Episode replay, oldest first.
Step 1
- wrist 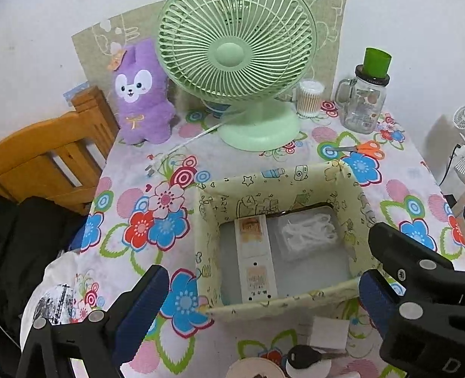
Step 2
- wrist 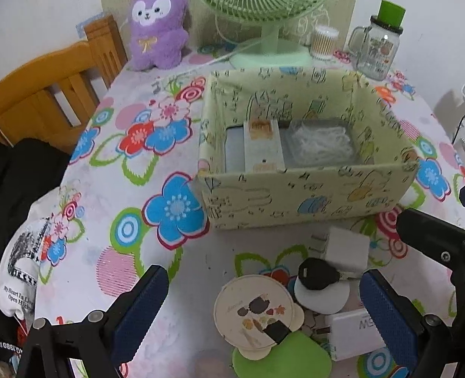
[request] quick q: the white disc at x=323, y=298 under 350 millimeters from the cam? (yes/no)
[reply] yes
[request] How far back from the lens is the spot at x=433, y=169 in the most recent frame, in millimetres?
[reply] Roughly 271 millimeters from the viewpoint.
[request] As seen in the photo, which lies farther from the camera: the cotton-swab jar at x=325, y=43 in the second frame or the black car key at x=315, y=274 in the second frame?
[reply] The cotton-swab jar sits farther back.
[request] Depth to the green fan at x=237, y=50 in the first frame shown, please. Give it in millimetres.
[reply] 245 millimeters.
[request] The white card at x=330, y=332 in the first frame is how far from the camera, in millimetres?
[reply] 218 millimeters, roughly.
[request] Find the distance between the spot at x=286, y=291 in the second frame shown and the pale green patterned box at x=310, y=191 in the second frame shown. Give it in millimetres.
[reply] I'd say 96 millimeters.
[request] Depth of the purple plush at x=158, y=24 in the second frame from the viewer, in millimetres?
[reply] Its depth is about 362 millimeters.
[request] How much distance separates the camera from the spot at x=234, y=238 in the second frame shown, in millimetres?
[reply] Looks like 240 millimeters.
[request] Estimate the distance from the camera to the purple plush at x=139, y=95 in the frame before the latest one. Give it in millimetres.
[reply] Maybe 414 millimeters.
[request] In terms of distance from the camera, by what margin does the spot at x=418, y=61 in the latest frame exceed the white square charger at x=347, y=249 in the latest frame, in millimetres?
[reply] Around 246 millimeters deeper.
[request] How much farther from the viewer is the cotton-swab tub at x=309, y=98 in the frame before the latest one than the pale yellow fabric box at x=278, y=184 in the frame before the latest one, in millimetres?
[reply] Depth difference is 165 millimeters.
